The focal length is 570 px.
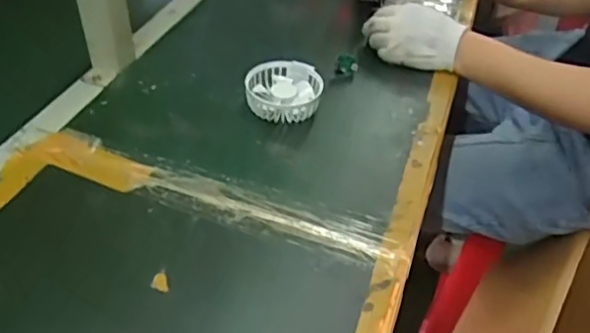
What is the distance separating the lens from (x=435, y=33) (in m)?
0.75

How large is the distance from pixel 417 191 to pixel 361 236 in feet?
0.30

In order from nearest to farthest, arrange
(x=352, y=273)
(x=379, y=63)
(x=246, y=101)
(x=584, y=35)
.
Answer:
(x=352, y=273) → (x=246, y=101) → (x=379, y=63) → (x=584, y=35)

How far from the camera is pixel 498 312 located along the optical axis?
35.72 inches

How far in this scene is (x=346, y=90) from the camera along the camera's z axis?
73.8cm

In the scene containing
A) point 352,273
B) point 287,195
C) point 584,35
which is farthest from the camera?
point 584,35

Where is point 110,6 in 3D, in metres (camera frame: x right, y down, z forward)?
(-0.215, -0.186, 0.663)

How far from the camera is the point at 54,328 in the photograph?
0.46 m

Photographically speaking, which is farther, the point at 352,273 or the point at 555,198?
the point at 555,198

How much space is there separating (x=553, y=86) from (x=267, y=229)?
1.380 feet

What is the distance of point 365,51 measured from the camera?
0.80m

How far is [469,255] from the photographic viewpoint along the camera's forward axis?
1.18 m

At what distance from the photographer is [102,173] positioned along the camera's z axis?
579 mm

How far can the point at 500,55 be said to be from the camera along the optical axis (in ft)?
2.44

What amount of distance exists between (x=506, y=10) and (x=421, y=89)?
17.32 inches

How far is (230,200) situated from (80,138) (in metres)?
0.18

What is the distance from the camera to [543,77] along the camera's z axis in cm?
71.9

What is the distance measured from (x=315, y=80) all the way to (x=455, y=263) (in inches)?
26.74

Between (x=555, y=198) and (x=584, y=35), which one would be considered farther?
(x=584, y=35)

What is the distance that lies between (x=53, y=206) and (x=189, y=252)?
0.14 meters

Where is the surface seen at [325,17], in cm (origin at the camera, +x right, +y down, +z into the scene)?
(4.9, -24.4, 93.4)

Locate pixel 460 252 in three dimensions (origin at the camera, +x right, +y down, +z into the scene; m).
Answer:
(0.344, 0.178, 1.183)

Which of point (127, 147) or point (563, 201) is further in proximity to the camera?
point (563, 201)
